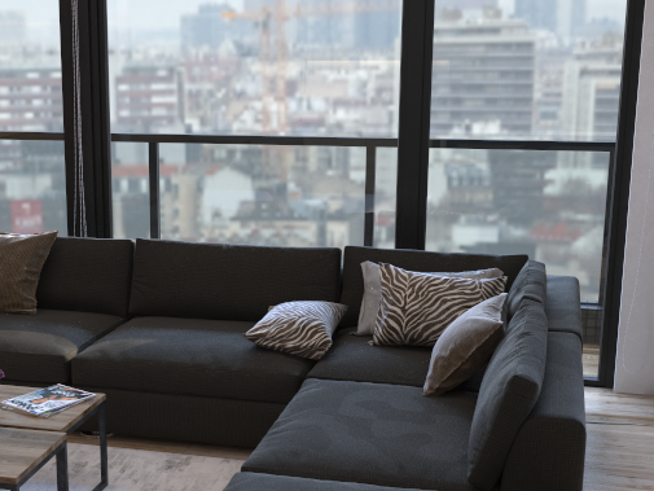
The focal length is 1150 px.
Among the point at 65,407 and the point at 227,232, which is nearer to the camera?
the point at 65,407

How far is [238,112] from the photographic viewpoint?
18.3 ft

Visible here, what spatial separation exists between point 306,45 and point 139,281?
4.44ft

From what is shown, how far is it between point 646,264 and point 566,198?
0.45 metres

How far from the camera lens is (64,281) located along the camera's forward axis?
5233 millimetres

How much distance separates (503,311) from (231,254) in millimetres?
1376

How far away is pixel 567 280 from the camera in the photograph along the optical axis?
16.3ft

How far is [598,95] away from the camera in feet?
17.2

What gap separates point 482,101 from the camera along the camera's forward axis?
5.35 metres

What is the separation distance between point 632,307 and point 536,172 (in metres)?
0.74

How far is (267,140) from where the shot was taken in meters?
5.56

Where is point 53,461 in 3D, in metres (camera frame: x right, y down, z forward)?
(-1.05, 0.83, 4.30)

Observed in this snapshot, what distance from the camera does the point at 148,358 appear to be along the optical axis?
14.8ft

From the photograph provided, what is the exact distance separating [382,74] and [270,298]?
1.19 m

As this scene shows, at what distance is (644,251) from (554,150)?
1.94 feet

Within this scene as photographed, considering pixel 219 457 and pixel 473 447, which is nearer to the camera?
pixel 473 447

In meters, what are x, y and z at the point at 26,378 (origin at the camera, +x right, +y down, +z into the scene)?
(-1.23, 0.54, 4.58)

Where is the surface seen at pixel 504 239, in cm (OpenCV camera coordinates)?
(81, -3, 544)

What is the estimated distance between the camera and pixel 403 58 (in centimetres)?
536

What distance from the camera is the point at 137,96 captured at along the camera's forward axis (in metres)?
5.65

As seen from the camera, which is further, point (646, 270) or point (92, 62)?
point (92, 62)

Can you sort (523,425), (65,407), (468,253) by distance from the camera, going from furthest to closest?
(468,253), (65,407), (523,425)

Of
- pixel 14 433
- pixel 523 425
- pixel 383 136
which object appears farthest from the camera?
pixel 383 136
